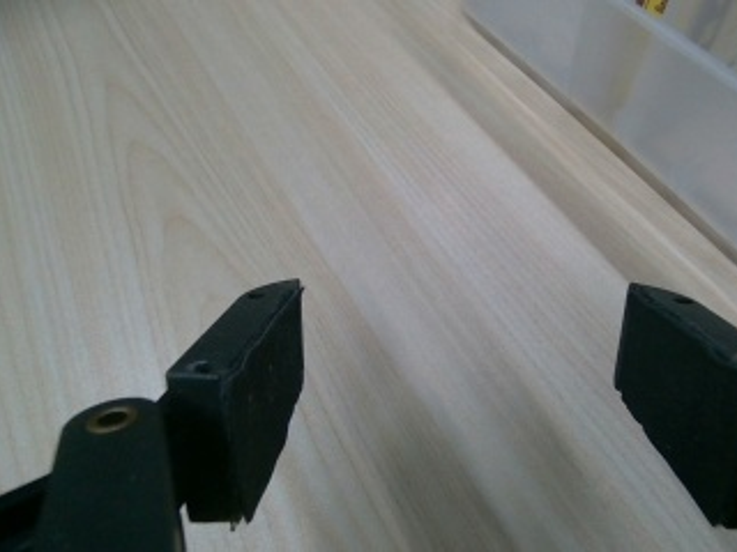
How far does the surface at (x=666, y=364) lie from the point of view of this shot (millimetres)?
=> I'd estimate 79 mm.
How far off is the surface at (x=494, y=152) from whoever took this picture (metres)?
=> About 0.172 m from the camera.
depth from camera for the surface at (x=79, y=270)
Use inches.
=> Estimated at 6.8 in.
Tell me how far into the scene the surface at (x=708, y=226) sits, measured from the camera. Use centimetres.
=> 14.2 cm or so.
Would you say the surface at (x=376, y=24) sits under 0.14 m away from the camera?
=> No.
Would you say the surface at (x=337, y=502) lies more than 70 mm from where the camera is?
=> Yes.
